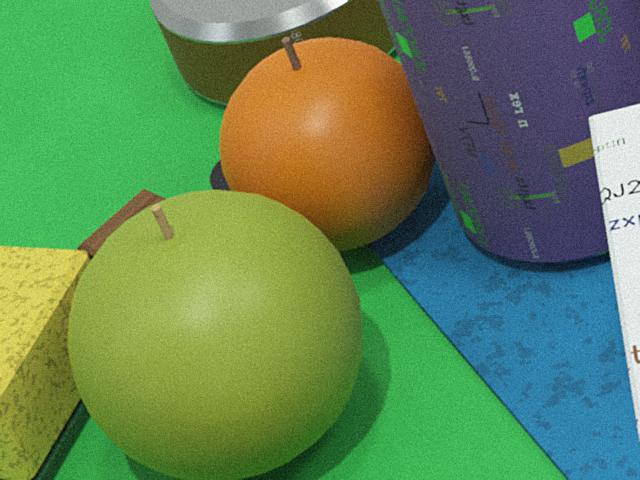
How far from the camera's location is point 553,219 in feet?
2.046

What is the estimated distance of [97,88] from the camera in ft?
2.564

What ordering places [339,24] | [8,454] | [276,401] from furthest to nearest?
[339,24], [8,454], [276,401]

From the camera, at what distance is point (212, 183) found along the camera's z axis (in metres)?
0.719

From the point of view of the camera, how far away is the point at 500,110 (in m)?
0.601

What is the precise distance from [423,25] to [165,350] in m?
0.105

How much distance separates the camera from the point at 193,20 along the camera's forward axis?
2.392 feet

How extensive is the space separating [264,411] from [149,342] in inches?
1.32

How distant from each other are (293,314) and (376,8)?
17.4cm

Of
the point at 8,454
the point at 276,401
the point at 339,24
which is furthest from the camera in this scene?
the point at 339,24

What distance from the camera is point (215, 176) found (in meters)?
0.721

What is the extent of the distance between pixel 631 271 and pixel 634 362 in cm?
1.9

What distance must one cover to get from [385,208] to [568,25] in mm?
89

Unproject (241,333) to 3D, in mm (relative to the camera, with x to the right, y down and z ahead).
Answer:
(-19, 23, 575)

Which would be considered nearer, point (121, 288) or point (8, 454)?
point (121, 288)

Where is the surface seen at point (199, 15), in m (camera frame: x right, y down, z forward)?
(-0.038, -0.070, 0.730)

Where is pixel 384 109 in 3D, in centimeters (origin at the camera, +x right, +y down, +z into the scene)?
(1.8, -3.6, 64.1)

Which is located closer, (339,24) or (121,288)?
(121,288)

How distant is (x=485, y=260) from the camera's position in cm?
65.3

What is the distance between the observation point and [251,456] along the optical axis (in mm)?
590

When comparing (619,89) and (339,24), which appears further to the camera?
(339,24)

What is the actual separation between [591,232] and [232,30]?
15.1 centimetres

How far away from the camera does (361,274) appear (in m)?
0.669
